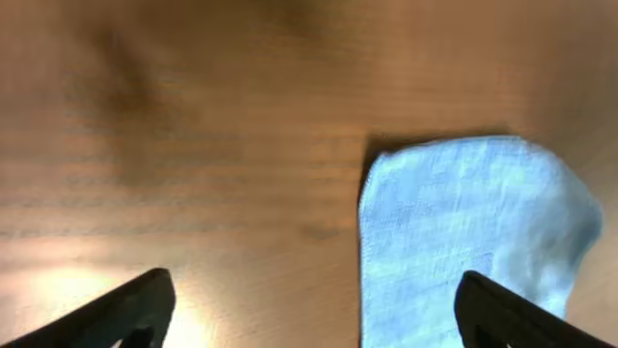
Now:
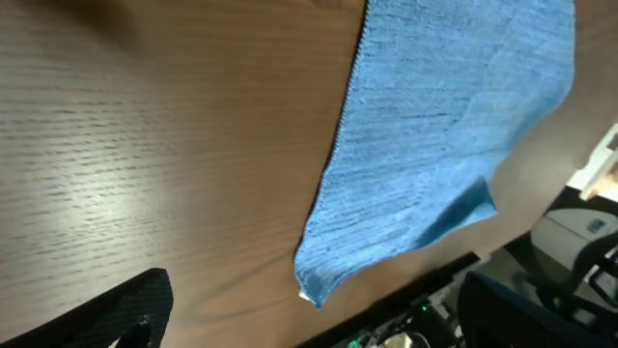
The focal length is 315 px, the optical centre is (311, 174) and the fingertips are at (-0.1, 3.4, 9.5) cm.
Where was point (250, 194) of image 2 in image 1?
out of view
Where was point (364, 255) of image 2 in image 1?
out of view
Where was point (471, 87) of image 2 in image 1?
[489, 243]
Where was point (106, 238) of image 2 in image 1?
out of view
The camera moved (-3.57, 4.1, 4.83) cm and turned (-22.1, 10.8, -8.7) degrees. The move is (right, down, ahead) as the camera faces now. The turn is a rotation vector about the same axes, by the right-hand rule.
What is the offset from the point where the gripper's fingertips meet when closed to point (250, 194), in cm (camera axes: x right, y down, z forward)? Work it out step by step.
Same point in image 1: out of view, so can't triangulate
Depth ≈ 19.9 cm
Right of the camera = (x - centre x) × depth / focal length = (250 - 311) × 19.9 / 315 = -3.9 cm
Down from the camera = (y - centre y) × depth / focal length = (194 - 174) × 19.9 / 315 = 1.3 cm
From the fingertips = (right, down, depth) - fingertips = (-3.9, 1.3, 19.9) - (-0.1, 3.4, 9.5) = (-3.8, -2.1, 10.4) cm
Between the fingers? no
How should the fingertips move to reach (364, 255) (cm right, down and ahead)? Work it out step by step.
Same point in image 1: out of view, so can't triangulate
Depth ≈ 34.4 cm
Right of the camera = (x - centre x) × depth / focal length = (364 - 311) × 34.4 / 315 = 5.8 cm
Down from the camera = (y - centre y) × depth / focal length = (255 - 174) × 34.4 / 315 = 8.8 cm
From the fingertips = (right, down, depth) - fingertips = (5.8, 8.8, 34.4) - (-0.1, 3.4, 9.5) = (5.9, 5.4, 24.9) cm
Between the fingers? no
